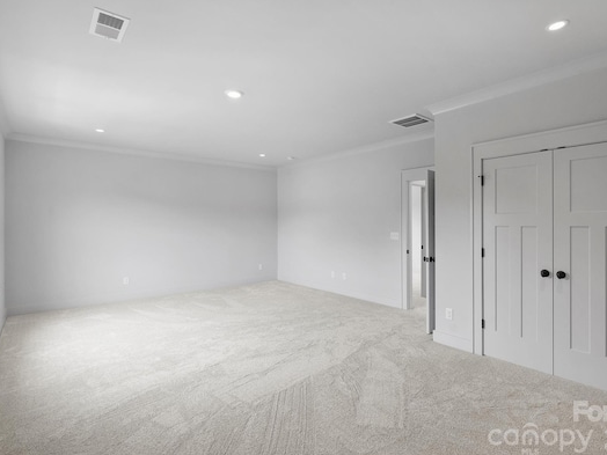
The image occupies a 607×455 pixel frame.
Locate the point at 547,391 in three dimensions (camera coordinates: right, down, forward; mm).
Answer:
(1960, 1321, 2661)

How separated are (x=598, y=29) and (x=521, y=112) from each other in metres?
0.92

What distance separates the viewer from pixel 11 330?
178 inches

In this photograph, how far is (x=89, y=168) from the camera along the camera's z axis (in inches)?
228

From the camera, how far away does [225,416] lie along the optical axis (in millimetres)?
2458

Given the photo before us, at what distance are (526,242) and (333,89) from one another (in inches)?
92.6

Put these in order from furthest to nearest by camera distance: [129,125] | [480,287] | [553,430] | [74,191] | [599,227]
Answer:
[74,191]
[129,125]
[480,287]
[599,227]
[553,430]

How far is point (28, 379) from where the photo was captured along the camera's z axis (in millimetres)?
3128

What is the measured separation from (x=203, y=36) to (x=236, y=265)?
5.49m

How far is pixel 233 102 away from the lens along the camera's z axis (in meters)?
3.74

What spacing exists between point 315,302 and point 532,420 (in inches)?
148

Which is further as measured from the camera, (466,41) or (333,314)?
(333,314)

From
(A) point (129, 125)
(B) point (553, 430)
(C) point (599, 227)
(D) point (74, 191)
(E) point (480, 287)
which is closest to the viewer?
(B) point (553, 430)

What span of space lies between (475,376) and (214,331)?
9.74ft

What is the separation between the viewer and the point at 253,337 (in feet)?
13.5

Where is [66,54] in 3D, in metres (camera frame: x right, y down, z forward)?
(-1.84, -1.35, 2.75)

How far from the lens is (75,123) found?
4612mm

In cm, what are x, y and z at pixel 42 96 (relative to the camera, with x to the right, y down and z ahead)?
(-270, -136, 368)

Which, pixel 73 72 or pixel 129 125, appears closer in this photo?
pixel 73 72

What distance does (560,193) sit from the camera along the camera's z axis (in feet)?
9.39

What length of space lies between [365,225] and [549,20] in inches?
162

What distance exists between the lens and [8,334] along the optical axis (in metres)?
4.37

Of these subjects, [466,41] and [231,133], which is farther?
[231,133]
